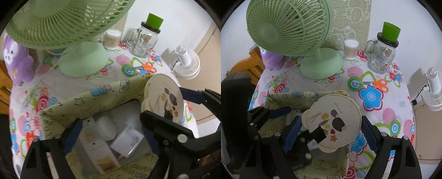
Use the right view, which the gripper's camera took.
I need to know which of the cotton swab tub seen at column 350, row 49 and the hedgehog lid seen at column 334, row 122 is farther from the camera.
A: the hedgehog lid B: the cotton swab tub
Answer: B: the cotton swab tub
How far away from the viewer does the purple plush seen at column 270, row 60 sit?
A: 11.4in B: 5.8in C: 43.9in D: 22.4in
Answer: A: 11.4in
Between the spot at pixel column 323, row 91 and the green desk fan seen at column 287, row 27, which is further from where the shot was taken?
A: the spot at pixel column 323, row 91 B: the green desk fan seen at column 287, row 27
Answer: A: the spot at pixel column 323, row 91
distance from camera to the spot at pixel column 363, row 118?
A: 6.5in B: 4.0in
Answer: B: 4.0in
